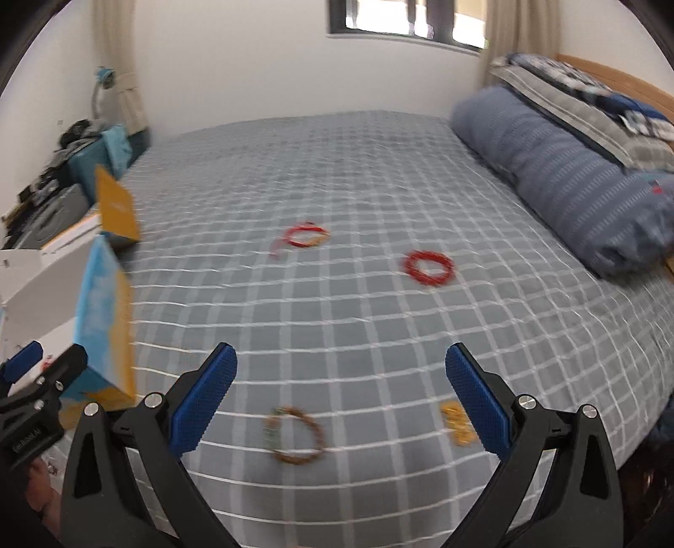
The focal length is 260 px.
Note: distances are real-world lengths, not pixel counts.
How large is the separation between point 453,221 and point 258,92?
40.16 inches

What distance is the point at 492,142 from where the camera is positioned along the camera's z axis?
0.630 meters

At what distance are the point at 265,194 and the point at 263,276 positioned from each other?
287 mm

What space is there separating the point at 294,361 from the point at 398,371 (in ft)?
0.368

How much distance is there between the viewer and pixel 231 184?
0.633 meters

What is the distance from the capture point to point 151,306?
0.313 m

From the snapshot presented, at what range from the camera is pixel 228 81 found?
843 mm

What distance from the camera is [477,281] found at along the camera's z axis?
350 mm

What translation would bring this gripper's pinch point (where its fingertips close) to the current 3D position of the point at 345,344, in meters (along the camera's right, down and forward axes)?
(0.001, 0.041, 0.155)

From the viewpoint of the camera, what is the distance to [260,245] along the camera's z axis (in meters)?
0.423

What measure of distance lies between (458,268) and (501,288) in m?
0.075

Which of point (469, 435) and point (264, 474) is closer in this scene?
point (264, 474)

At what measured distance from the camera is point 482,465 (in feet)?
0.570

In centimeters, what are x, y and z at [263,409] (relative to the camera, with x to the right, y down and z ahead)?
(-8.1, 13.6, 22.7)

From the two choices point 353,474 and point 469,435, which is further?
point 469,435

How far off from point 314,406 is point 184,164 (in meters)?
0.977

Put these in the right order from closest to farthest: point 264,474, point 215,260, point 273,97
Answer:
point 264,474
point 215,260
point 273,97

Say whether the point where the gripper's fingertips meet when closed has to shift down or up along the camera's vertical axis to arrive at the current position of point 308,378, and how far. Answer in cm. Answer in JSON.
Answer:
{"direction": "down", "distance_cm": 7.1}

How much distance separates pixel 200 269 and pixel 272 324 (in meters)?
0.180

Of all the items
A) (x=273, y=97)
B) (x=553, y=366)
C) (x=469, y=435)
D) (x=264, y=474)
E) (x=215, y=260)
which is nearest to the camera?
(x=264, y=474)

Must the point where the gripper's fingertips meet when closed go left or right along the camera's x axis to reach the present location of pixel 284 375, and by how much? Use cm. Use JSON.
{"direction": "left", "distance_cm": 6.3}

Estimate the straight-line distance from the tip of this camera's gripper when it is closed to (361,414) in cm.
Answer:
13.9

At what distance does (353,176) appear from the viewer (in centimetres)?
63.7

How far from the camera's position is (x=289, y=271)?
0.373 metres

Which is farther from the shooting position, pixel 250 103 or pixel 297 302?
pixel 250 103

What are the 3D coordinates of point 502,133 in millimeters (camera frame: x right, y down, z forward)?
(468, -414, 575)

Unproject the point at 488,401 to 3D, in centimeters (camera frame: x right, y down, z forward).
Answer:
(4.7, 4.2, 6.8)
